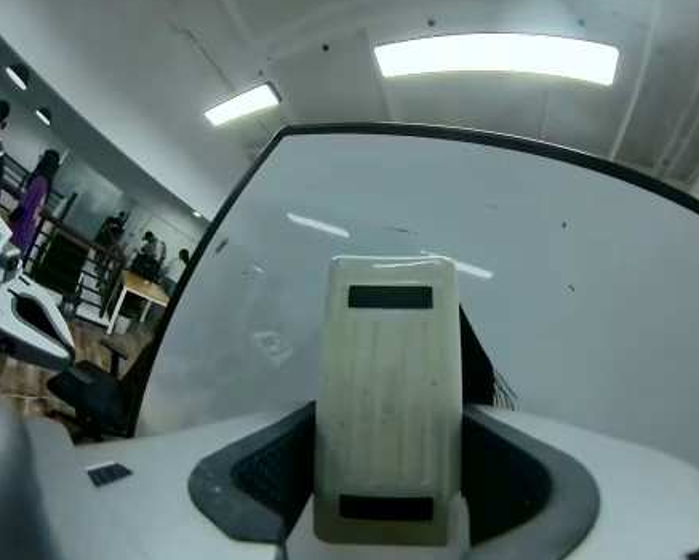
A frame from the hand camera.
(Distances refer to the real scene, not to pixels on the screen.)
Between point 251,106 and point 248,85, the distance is 1.226 m.
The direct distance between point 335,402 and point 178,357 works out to 0.277 m.
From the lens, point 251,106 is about 1.999 m away.
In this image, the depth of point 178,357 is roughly 0.264 m.
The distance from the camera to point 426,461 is 0.071 m.
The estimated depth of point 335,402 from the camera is 0.084 m.
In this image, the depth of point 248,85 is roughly 2.675 m.
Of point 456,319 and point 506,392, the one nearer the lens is point 456,319.
